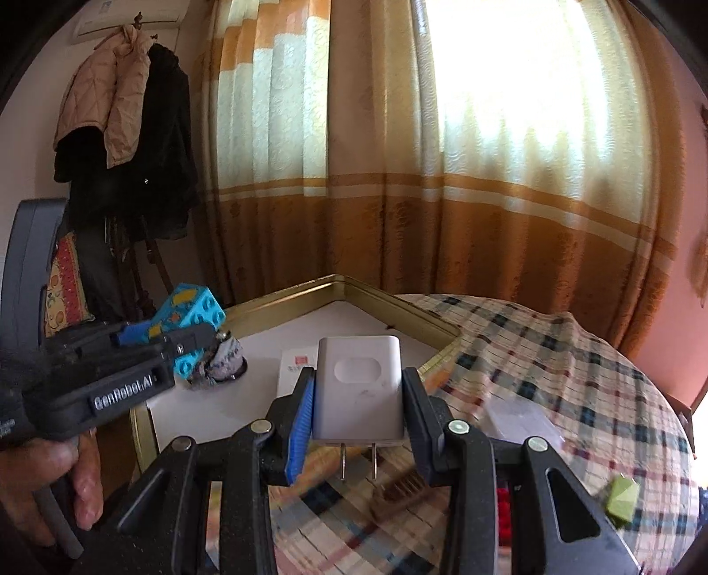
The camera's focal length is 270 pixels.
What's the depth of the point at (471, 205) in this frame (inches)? 23.0 inches.
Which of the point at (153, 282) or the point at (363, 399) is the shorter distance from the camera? That's the point at (363, 399).
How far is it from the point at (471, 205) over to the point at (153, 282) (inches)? The distance is about 58.9 inches.
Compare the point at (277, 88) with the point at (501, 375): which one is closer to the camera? The point at (501, 375) sits closer.
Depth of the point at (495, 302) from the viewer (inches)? It's roughly 15.3 inches from the lens.
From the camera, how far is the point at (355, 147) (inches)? The camera is 24.6 inches from the point at (355, 147).
